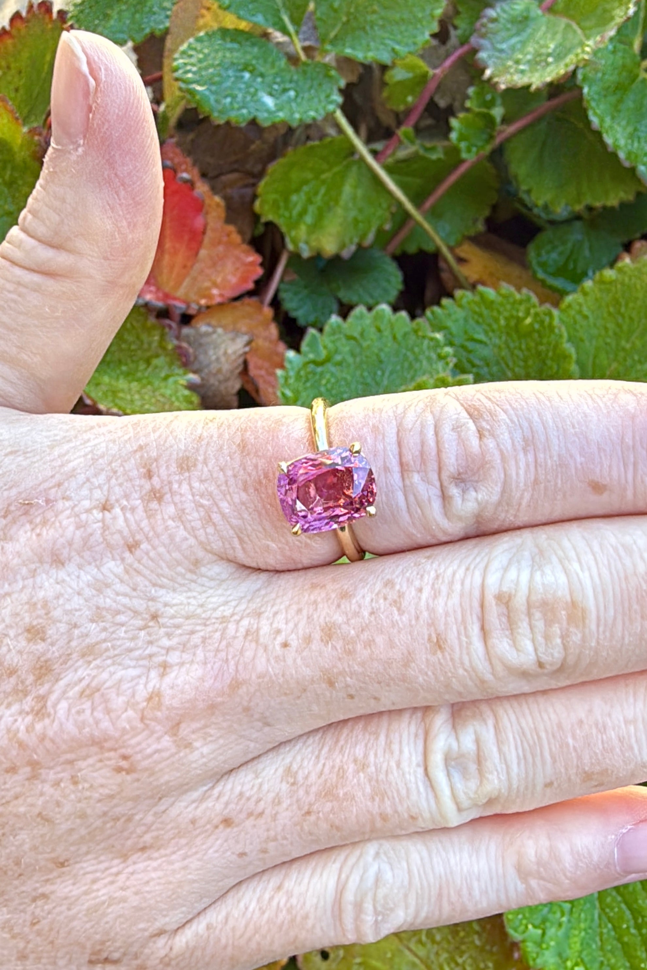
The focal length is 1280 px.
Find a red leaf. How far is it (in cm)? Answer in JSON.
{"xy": [196, 243], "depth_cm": 20.4}
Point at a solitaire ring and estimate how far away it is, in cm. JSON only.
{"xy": [327, 487], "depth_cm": 14.6}
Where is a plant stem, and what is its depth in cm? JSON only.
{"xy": [478, 159], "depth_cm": 21.9}
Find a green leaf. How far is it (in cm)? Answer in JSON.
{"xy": [366, 358], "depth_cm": 19.7}
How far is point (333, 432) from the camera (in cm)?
15.3
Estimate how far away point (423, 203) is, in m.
0.226
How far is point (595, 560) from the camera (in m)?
0.149
